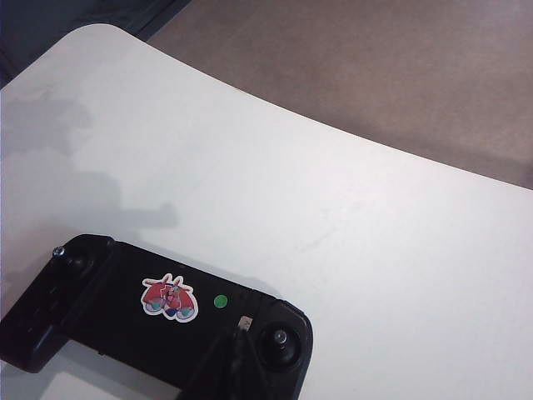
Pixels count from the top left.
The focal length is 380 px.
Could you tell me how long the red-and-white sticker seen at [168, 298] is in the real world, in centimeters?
Best guess, 4.2 cm.
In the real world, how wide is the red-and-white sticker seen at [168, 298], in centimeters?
Close to 3.0 cm.
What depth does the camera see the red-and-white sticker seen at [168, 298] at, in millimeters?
The red-and-white sticker seen at [168, 298] sits about 289 mm away.
